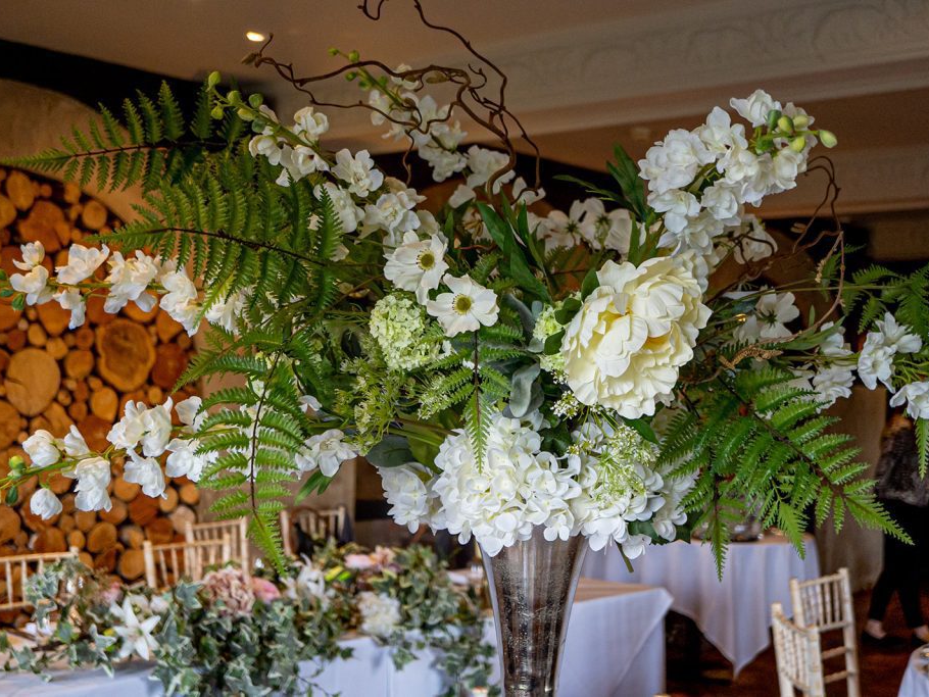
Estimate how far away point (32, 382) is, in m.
4.719
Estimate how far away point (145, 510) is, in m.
5.195
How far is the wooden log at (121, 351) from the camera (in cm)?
512.9
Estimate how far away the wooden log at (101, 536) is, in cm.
499.2
